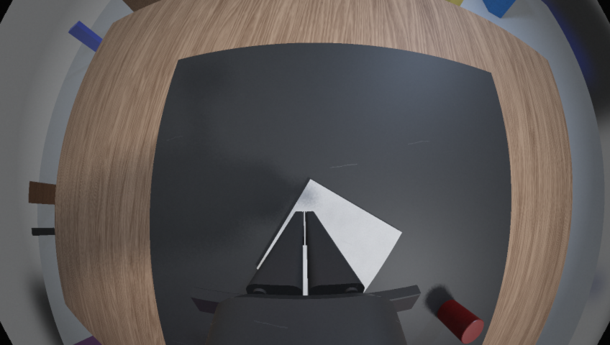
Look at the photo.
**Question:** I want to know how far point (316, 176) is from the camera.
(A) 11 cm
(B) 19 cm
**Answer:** (B)

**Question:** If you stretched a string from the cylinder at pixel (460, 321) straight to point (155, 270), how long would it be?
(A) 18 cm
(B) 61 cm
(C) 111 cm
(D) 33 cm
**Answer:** (D)

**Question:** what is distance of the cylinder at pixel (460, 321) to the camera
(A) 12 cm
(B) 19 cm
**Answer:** (A)

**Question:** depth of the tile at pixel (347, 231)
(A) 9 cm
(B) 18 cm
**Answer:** (B)

